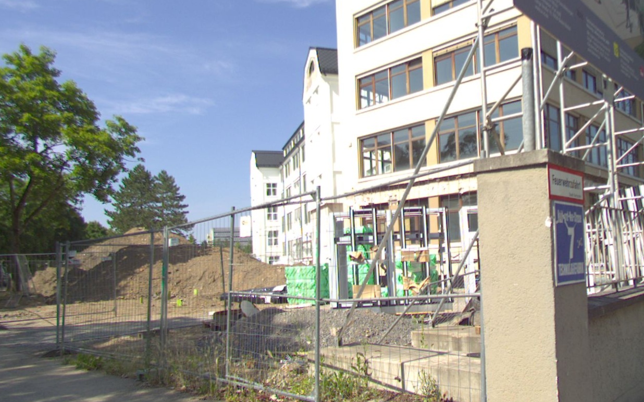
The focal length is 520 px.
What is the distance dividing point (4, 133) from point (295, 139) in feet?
176

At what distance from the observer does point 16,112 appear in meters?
25.1

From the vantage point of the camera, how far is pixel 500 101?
4792mm

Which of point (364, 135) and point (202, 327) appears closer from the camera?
point (202, 327)

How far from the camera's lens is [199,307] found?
1936 cm

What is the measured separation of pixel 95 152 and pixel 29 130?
2706mm

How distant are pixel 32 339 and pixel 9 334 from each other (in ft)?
4.24

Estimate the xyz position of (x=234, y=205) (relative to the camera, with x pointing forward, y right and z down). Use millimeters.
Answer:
(6006, -961, 63)

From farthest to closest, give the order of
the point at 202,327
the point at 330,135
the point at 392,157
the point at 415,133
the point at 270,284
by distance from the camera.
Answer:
the point at 330,135 > the point at 392,157 > the point at 415,133 > the point at 270,284 > the point at 202,327

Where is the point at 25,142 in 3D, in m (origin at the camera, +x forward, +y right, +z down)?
(24.73, -12.84, -2.44)

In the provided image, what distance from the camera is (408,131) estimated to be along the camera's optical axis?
29879 mm

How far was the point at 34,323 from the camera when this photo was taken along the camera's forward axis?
16392mm

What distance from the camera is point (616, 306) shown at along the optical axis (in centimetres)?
354

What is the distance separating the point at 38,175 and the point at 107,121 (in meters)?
4.50

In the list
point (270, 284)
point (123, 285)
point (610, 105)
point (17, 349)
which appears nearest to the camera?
point (610, 105)

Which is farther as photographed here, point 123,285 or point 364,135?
point 364,135

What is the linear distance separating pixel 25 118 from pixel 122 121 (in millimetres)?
4662

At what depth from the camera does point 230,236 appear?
19.3 feet

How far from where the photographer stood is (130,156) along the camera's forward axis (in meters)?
27.5

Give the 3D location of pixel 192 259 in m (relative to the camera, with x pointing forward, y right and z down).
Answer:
(26.03, -6.17, 2.80)

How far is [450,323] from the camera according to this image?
10916mm

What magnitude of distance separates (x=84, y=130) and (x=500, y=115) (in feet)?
81.8
